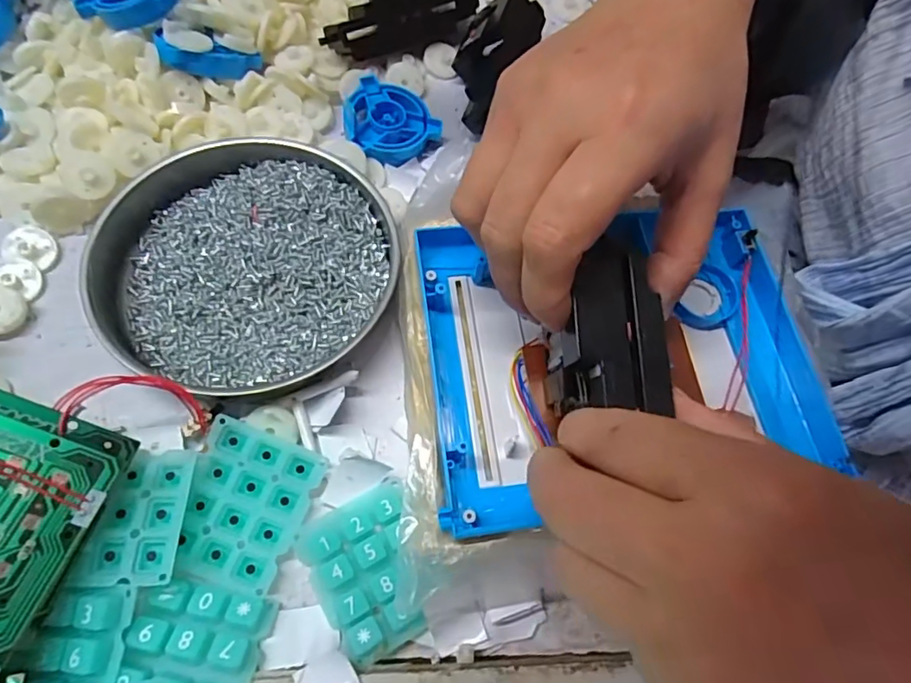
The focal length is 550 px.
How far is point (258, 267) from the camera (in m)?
0.25
